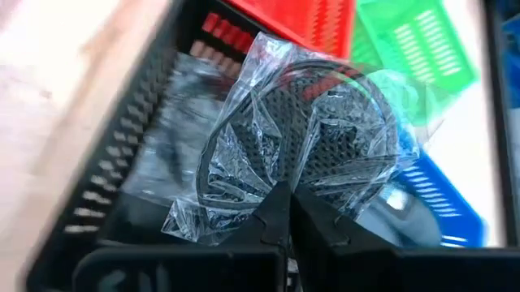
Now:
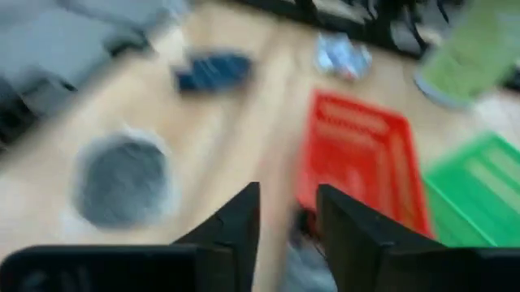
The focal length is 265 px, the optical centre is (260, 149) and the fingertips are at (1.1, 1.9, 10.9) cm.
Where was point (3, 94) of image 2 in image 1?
out of view
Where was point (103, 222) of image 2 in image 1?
out of view
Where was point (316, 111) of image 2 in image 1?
out of view
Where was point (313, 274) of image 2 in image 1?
[198, 103]
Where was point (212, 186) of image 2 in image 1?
out of view
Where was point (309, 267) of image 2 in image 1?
[193, 86]
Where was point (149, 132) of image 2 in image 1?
out of view
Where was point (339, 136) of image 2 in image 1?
out of view
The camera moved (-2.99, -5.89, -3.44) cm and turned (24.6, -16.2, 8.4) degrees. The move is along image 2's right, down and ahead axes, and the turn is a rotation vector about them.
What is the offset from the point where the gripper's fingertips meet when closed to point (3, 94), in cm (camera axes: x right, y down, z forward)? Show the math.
In image 1: out of view, so can't triangulate
Depth by eye ≈ 22.3 cm
Right of the camera ≈ -21.9 cm
Down from the camera ≈ -4.7 cm
From the fingertips = (right, down, depth) - fingertips = (-21.9, -4.7, 22.3) - (1.1, 1.9, 10.9) = (-23.0, -6.6, 11.4) cm
Would closing now pinch that exact spot? no
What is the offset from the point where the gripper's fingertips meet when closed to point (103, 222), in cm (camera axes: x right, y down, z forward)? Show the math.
In image 1: out of view, so can't triangulate
Depth by eye ≈ 22.2 cm
Right of the camera ≈ -13.3 cm
Down from the camera ≈ 6.2 cm
From the fingertips = (right, down, depth) - fingertips = (-13.3, 6.2, 22.2) - (1.1, 1.9, 10.9) = (-14.4, 4.3, 11.3) cm
Would closing now pinch that exact spot? no
